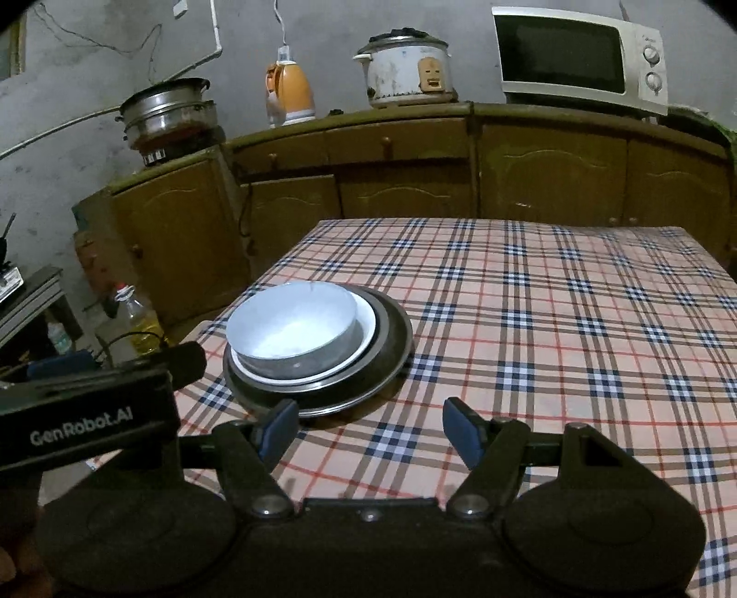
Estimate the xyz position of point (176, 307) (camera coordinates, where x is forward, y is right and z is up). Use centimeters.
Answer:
(112.1, -71.1, 5.7)

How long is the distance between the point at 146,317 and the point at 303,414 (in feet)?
3.476

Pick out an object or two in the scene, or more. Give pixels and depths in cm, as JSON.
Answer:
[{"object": "checked tablecloth", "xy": [553, 322], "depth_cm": 37.4}]

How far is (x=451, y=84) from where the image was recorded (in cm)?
83.1

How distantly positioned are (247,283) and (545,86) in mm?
1139

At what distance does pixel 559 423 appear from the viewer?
26.2 cm

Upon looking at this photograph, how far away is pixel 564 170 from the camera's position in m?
0.641

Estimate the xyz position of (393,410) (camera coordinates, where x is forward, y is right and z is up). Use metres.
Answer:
(0.312, 0.022, -0.081)

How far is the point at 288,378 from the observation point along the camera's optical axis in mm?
286

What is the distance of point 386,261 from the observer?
21.78 inches

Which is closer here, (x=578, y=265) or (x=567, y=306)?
(x=567, y=306)

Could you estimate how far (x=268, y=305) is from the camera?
1.167 ft

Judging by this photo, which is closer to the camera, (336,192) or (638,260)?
(638,260)

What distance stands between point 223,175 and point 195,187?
10.3cm

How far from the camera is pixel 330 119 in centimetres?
77.9

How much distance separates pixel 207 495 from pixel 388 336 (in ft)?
1.004

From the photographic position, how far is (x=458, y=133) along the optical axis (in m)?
0.678

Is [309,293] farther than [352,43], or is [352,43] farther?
[352,43]
